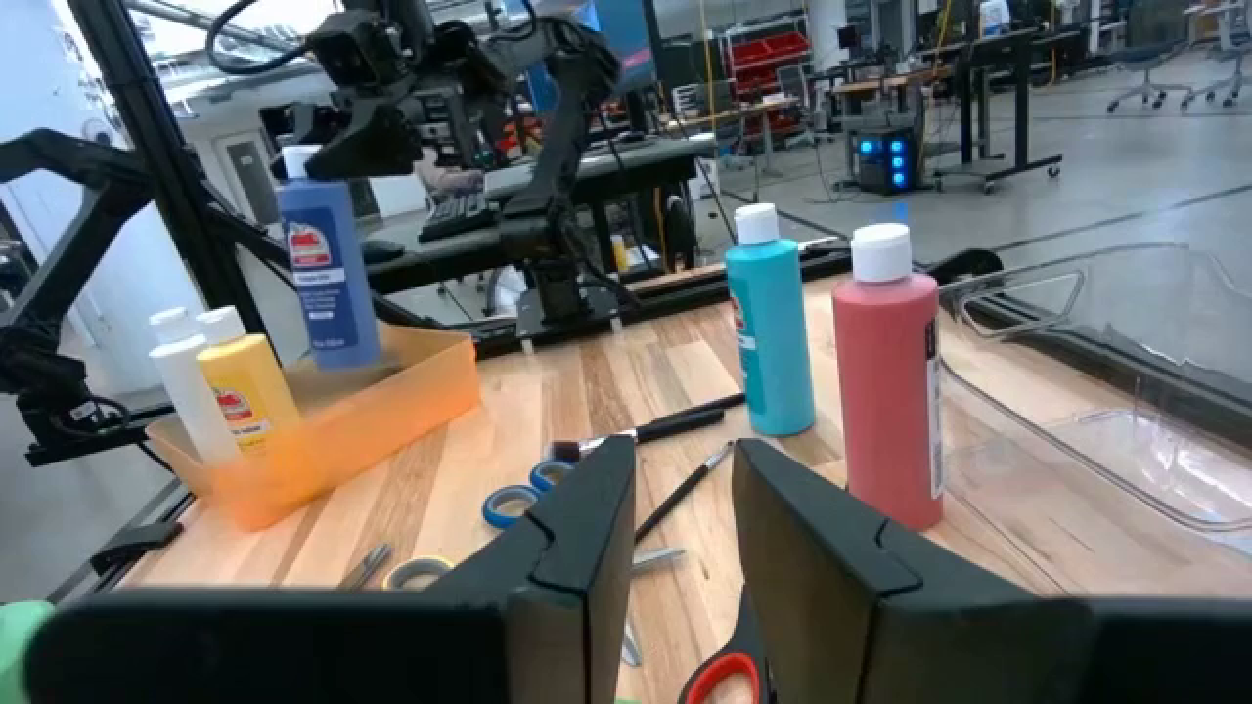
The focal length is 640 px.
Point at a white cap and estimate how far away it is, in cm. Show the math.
Position in the image: (881, 241)
Endpoints: (851, 253), (910, 253)
Apparent span = 910 - 851 = 59 px
Physical span ~ 2.6 cm
Distance = focal length * physical span / apparent span = 640 * 2.6 / 59 = 28.2 cm
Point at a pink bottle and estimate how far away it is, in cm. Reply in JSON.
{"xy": [889, 296], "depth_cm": 29.8}
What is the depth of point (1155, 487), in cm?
33.4
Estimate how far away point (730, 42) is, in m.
4.65
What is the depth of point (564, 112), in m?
0.75
